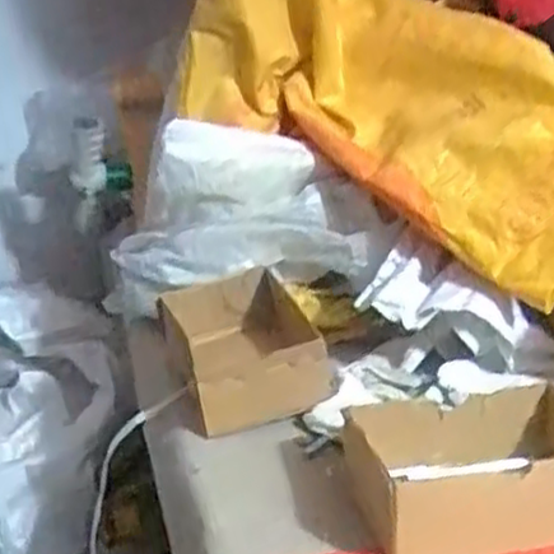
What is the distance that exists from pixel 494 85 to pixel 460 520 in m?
0.571

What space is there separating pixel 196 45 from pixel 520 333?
18.31 inches

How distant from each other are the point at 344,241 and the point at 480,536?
1.185ft

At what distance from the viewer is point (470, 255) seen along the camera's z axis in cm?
81.0

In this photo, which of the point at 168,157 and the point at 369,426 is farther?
the point at 168,157

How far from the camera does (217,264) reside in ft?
3.151

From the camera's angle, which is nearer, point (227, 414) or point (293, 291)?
point (227, 414)

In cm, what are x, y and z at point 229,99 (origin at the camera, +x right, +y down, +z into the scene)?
(-5.4, -20.3, 102.7)

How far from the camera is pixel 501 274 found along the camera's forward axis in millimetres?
788

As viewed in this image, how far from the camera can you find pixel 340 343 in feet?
3.093

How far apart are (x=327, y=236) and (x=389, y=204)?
71 millimetres

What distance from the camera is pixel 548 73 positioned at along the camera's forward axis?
1001 mm

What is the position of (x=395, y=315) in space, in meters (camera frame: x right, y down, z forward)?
(0.110, 0.036, 0.822)

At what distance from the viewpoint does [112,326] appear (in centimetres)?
117.9

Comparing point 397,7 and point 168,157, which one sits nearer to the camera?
point 168,157

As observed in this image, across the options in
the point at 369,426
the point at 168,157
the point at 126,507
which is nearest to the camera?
the point at 369,426

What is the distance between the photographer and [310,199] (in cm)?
94.2

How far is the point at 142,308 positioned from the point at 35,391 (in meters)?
0.325

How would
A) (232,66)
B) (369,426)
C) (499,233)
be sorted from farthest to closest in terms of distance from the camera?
(232,66) > (499,233) > (369,426)

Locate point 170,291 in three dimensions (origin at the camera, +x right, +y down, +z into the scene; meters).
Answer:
(-0.113, 0.015, 0.935)

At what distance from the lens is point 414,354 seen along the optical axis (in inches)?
34.05

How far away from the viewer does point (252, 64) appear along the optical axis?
987mm

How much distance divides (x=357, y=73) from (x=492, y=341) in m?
0.349
